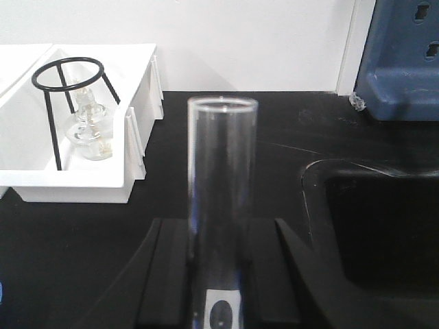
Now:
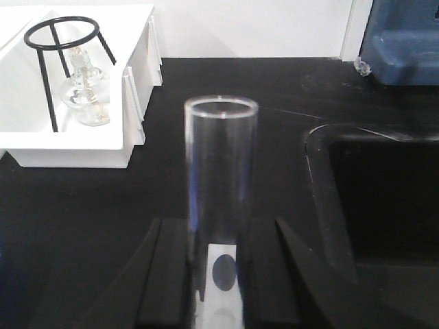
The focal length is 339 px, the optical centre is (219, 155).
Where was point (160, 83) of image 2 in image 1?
[161, 117]
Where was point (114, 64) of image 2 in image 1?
[118, 103]
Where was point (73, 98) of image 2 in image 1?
[76, 134]
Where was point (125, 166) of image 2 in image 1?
[126, 201]
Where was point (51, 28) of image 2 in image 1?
[58, 68]
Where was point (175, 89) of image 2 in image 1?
[176, 123]
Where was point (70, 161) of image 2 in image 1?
[72, 196]
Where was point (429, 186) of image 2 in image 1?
[425, 220]
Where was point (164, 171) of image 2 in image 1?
[163, 206]
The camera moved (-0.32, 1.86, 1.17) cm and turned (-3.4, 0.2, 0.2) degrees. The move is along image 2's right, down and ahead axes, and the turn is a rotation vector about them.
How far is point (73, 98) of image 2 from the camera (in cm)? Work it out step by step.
Match in image 1: (76, 134)
Lens distortion: small
Without the rotation = (76, 134) rotated by (3.4, -0.2, -0.2) degrees = (74, 114)
Parallax in y = 114 - 98 = 16 px
Pixels from centre = 114 - 155 = -41 px
Depth = (focal length × move down - pixels from centre × move ahead) / parallax = (339 × 1.86 - (-41) × 1.17) / 16 = (630.54 - (-47.97)) / 16 = 678.51 / 16 = 42.4 cm
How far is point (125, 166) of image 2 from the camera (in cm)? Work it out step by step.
Match in image 1: (126, 201)
Lens distortion: small
Without the rotation = (126, 201) rotated by (3.4, -0.2, -0.2) degrees = (125, 181)
Parallax in y = 181 - 166 = 15 px
Pixels from centre = 181 - 155 = 26 px
Depth = (focal length × move down - pixels from centre × move ahead) / parallax = (339 × 1.86 - 26 × 1.17) / 15 = (630.54 - 30.42) / 15 = 600.12 / 15 = 40.0 cm
